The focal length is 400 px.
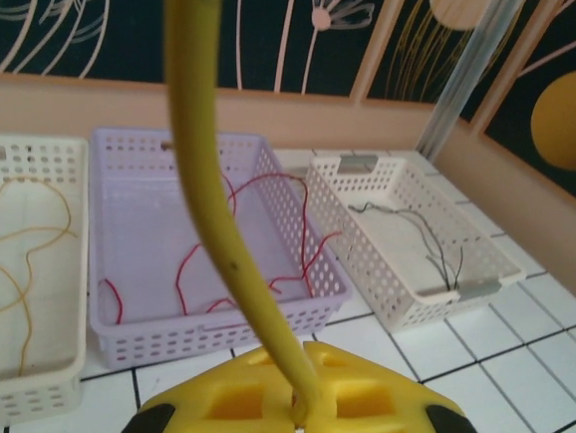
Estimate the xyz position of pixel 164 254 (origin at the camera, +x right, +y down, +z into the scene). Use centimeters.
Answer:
(-15.5, 4.8, 49.7)

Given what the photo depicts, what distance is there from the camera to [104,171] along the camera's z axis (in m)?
0.57

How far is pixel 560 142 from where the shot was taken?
0.72 meters

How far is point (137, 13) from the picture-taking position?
544 mm

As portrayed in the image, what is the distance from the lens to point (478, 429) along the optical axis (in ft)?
1.38

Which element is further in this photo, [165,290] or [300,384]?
[165,290]

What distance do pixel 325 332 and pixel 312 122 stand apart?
0.46 metres

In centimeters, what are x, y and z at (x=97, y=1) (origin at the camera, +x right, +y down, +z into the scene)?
(-25.2, -28.3, 51.8)

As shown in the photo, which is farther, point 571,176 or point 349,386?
point 571,176

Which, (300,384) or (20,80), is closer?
(300,384)

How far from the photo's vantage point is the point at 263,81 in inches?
27.28

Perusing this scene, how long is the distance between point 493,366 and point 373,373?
20.26 inches

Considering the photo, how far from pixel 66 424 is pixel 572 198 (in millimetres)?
830

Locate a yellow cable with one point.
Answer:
(197, 127)

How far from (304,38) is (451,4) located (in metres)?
0.31

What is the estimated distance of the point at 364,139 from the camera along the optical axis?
886 mm

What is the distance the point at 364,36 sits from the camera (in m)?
0.71

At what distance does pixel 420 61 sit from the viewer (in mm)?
808
